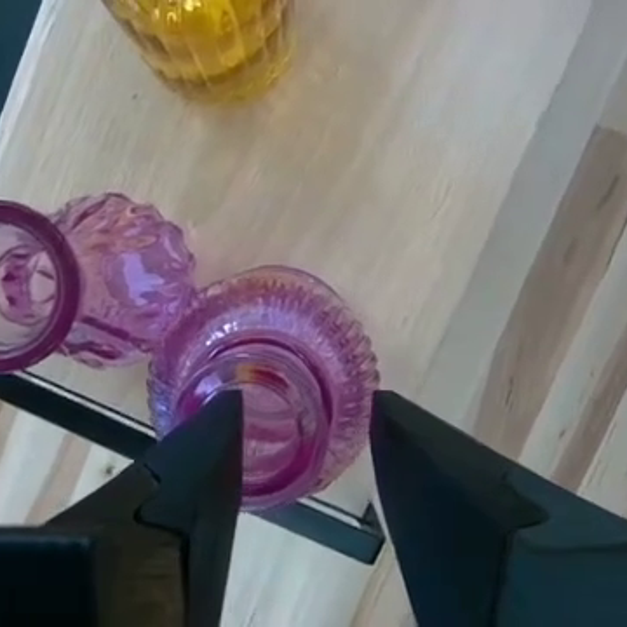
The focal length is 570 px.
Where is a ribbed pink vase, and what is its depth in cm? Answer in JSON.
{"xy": [68, 284], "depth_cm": 11.8}
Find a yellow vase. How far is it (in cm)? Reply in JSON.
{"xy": [215, 42], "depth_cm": 16.9}
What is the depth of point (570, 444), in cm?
36.8
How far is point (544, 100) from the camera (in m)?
0.22
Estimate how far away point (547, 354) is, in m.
0.36
